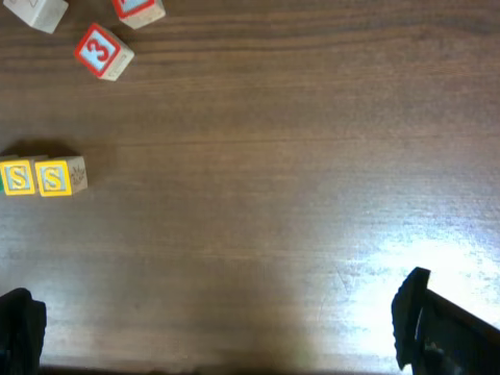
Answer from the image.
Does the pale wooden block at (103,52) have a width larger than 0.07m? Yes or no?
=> no
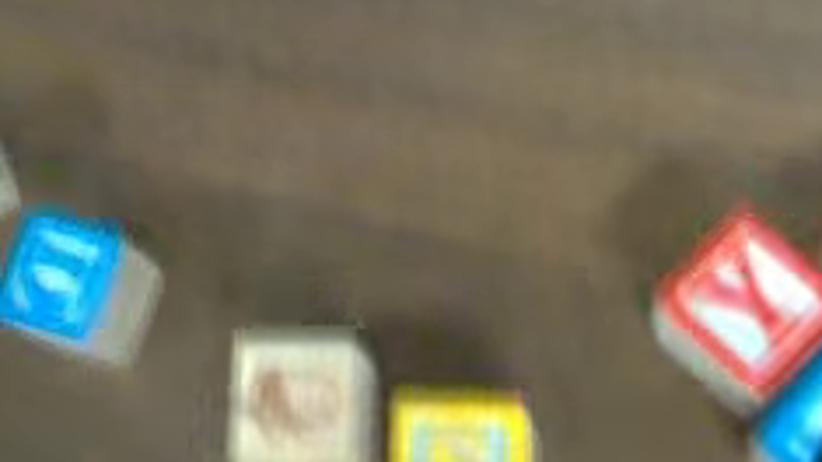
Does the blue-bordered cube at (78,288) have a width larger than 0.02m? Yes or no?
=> yes
